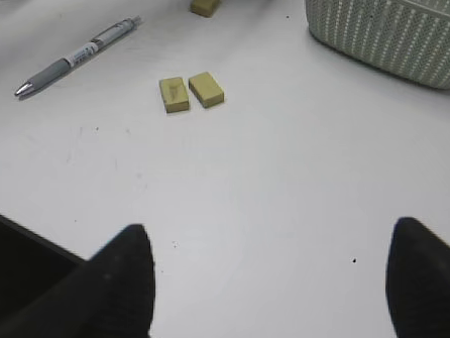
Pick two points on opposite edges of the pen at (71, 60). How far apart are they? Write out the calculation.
True size: about 14.8 cm
Endpoints: (16, 96), (139, 17)
Size in pixels = sqrt((139 - 16)^2 + (96 - 17)^2) = 146 px
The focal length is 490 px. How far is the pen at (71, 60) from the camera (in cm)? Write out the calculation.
Distance = focal length * true size / size in pixels = 490 * 14.8 / 146 = 49.7 cm
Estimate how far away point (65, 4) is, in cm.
52.2
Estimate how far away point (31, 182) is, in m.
0.389
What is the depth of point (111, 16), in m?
0.519
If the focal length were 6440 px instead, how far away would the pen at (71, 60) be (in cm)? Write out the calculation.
Distance = focal length * true size / size in pixels = 6440 * 14.8 / 146 = 652.8 cm
